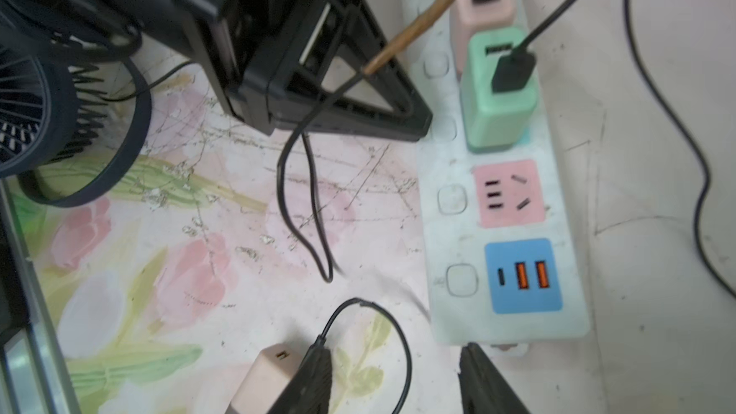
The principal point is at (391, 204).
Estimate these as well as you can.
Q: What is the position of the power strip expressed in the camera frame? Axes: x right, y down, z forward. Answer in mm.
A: (63, 15, 153)
